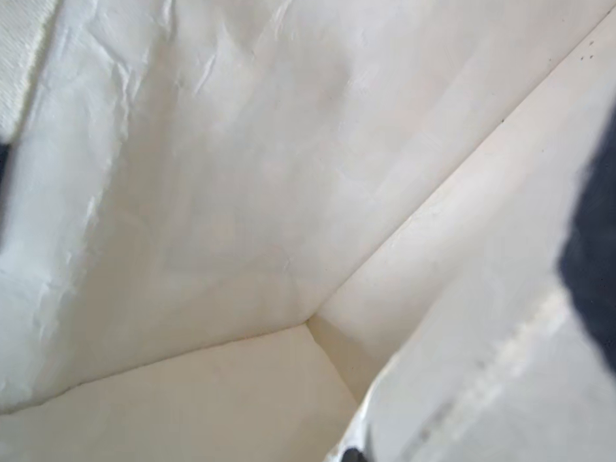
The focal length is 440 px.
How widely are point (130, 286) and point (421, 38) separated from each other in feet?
0.561

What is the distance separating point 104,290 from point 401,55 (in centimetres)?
16.4

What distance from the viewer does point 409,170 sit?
0.877ft

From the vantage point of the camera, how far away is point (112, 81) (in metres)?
0.146

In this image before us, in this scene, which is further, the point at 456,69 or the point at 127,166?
the point at 456,69

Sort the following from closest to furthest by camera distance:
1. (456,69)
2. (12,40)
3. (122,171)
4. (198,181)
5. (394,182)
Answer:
(12,40) → (122,171) → (198,181) → (456,69) → (394,182)

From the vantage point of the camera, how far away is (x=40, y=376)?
0.193m

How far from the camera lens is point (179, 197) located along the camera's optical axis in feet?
0.634

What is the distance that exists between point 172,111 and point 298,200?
0.091 m

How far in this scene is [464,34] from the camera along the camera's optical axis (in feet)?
0.698

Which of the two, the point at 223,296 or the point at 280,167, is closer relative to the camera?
the point at 280,167

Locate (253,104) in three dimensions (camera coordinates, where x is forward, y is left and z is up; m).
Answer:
(0.186, 0.021, 0.050)

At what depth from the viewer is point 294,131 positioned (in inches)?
8.18

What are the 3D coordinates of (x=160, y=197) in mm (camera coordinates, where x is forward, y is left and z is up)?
(186, 58, 13)

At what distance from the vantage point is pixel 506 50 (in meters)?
0.229

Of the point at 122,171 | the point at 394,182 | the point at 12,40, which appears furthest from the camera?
the point at 394,182

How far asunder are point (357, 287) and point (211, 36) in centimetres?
20.7

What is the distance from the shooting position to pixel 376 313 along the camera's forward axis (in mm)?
315

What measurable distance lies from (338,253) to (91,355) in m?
0.149

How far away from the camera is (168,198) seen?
0.621 ft

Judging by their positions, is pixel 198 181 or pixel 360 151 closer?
pixel 198 181

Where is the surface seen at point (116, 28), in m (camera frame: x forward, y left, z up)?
(0.139, 0.057, 0.057)
